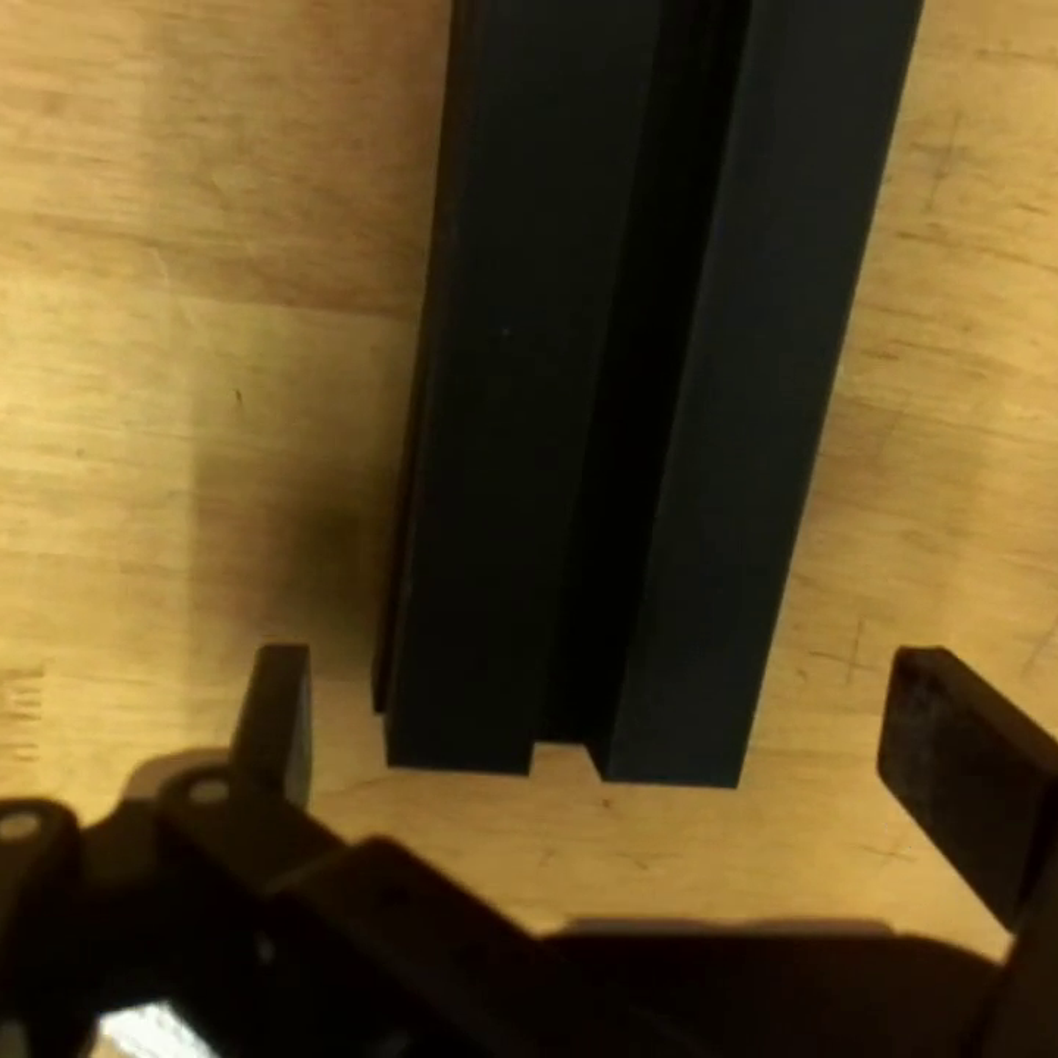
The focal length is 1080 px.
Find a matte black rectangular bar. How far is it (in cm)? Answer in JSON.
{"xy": [828, 46], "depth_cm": 16.1}
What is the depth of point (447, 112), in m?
0.189
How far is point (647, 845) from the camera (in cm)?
24.8
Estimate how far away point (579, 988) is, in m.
0.078
